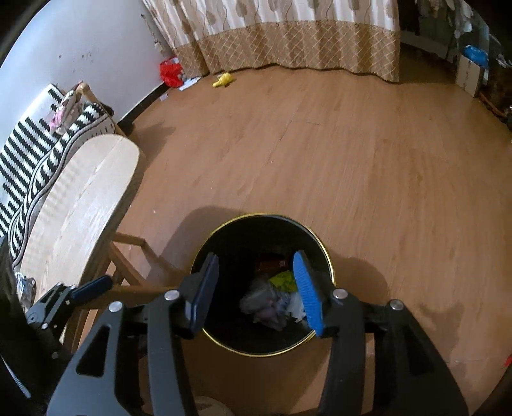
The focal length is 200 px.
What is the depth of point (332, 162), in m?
0.69
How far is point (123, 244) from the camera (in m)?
0.75
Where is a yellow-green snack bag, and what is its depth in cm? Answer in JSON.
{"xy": [283, 280], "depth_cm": 44.7}
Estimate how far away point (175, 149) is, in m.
0.99
